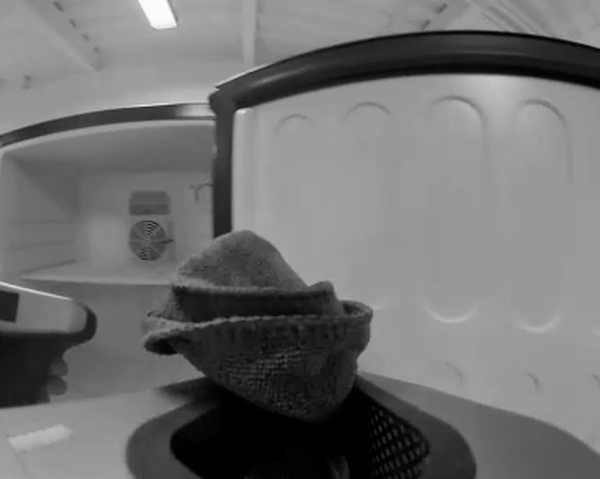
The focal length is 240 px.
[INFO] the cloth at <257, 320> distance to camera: 6.6 centimetres
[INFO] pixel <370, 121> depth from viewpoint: 15.8 centimetres
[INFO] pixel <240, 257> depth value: 8.7 centimetres
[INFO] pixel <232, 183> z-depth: 20.7 centimetres
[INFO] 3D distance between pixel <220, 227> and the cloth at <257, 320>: 16.6 centimetres
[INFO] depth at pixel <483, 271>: 12.7 centimetres
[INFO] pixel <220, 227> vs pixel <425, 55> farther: pixel <220, 227>
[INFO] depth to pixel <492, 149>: 12.1 centimetres
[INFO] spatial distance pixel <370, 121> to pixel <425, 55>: 6.1 centimetres
